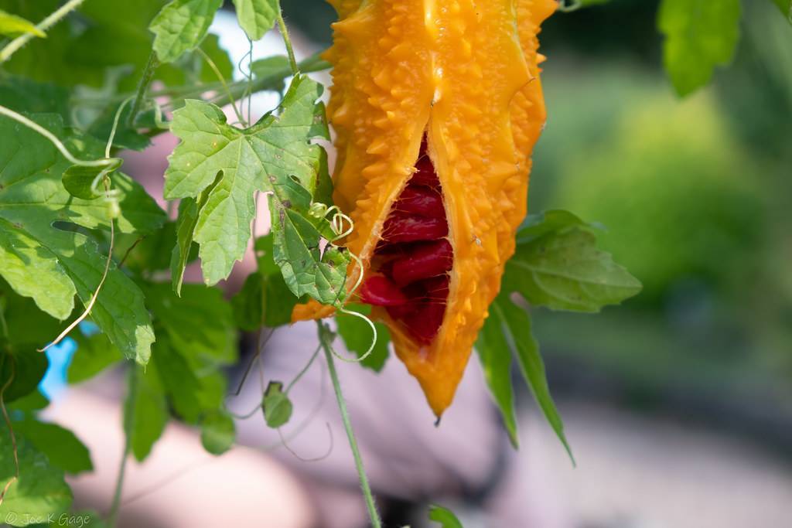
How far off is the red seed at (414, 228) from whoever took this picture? That's 27.9 centimeters.
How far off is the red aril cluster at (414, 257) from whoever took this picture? That's 28.3 centimeters.
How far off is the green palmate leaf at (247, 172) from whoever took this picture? That's 26.7 centimeters.
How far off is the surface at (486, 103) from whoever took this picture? That's 27.3 centimeters.
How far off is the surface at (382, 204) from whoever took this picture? That's 27.0 centimeters.
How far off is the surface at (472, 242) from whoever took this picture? That's 27.3 centimeters.
